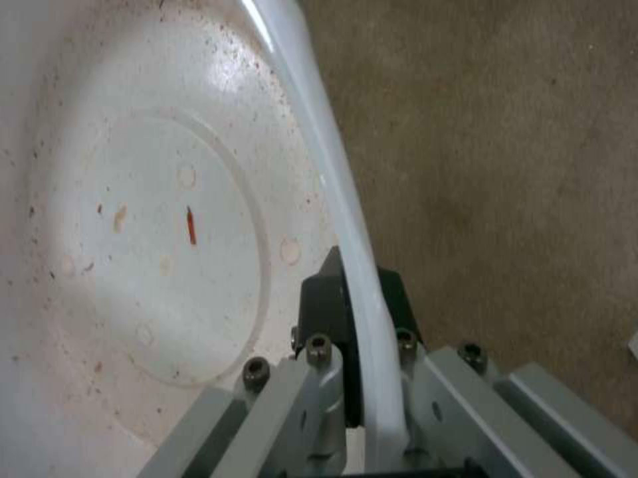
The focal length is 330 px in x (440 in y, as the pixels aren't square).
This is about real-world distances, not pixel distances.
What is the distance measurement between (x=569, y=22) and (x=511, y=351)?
1.536 ft

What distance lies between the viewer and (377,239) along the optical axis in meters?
0.676

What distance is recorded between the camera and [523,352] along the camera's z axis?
2.114 feet

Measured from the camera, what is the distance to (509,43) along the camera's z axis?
60.3cm

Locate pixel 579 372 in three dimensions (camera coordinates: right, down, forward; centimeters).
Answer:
(50.6, 19.8, 63.2)

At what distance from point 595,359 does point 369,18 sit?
26.11 inches

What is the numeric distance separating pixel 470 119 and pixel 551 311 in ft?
1.049

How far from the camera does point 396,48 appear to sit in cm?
64.5

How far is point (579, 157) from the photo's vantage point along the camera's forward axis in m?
0.597

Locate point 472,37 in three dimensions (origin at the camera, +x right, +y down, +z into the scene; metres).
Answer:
(0.291, -0.284, 0.615)

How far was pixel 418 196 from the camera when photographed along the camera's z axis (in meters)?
0.656

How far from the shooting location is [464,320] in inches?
25.81

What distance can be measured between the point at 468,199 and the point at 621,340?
0.344 m

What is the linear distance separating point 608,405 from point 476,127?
1.559ft

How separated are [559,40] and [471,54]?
14.8 centimetres

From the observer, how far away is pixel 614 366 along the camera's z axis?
0.620 metres

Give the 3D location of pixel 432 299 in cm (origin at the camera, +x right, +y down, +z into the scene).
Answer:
(23.1, 9.5, 66.4)

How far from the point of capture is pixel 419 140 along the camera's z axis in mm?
648
